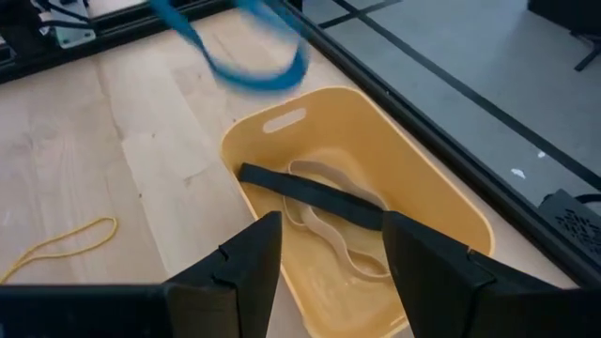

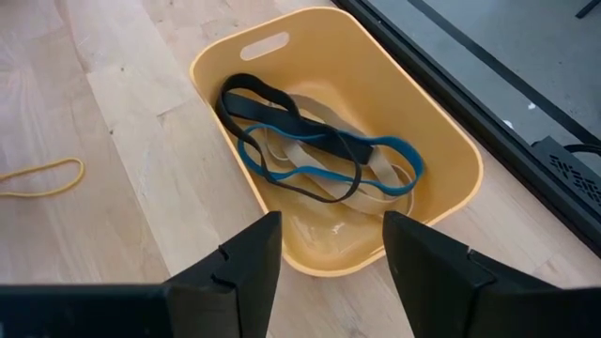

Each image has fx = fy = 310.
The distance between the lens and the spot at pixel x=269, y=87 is 11 inches.
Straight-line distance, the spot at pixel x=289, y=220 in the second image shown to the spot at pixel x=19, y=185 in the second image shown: 10 inches.
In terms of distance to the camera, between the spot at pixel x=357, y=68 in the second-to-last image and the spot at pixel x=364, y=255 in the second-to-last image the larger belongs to the spot at pixel x=357, y=68 in the second-to-last image.
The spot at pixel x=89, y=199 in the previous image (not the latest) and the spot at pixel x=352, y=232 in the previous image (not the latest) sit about 11 inches from each other.
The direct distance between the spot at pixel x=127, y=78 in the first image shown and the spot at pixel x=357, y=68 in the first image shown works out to 13 inches.
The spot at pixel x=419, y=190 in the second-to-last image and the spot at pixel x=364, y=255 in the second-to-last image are 3 inches apart.
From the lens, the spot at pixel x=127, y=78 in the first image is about 17 inches away.
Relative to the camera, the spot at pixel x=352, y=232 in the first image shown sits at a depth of 11 inches.
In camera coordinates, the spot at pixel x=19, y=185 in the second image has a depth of 11 inches.
